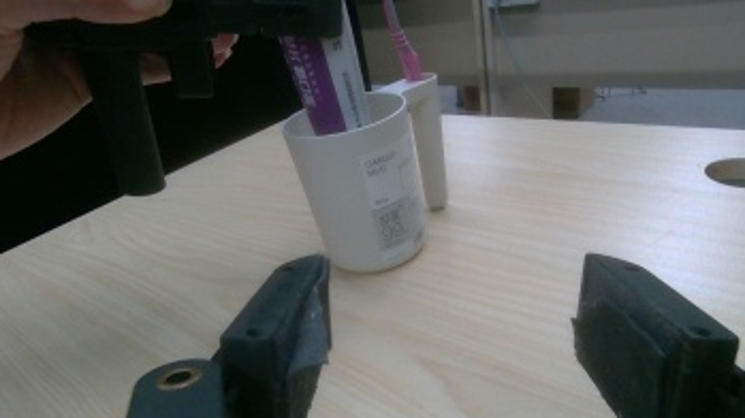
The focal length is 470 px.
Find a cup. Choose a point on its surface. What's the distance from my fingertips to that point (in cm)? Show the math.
Where the fingertips would meet: pixel (447, 283), depth ≈ 11.2 cm
Cup: pixel (357, 165), depth ≈ 25.5 cm
Forward = object depth − fingertip depth = 25.5 − 11.2 = 14.3 cm
Right of the fingertips ≈ -3.8 cm
Down from the fingertips ≈ -5.6 cm
Straight-line distance = √(forward² + right² + down²) = √(14.3² + (-3.8)² + (-5.6)²) = 15.8 cm
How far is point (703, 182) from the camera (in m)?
0.33
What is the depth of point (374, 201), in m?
0.27
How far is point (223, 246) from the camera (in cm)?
36.7
